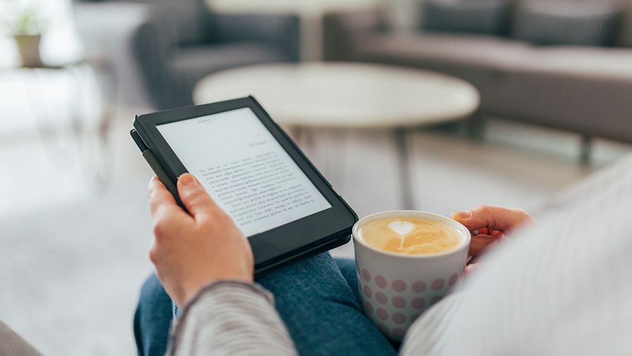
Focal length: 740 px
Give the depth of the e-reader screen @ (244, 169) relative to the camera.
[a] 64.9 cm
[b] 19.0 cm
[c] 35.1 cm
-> a
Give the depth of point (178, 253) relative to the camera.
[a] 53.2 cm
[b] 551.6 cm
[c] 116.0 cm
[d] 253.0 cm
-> a
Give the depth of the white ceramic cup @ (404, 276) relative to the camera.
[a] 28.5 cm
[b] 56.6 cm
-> b
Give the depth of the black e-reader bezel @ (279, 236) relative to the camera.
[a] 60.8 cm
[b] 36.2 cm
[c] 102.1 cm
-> a
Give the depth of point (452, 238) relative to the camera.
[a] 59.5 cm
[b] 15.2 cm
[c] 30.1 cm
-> a
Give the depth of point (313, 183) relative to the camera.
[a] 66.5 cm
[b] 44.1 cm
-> a
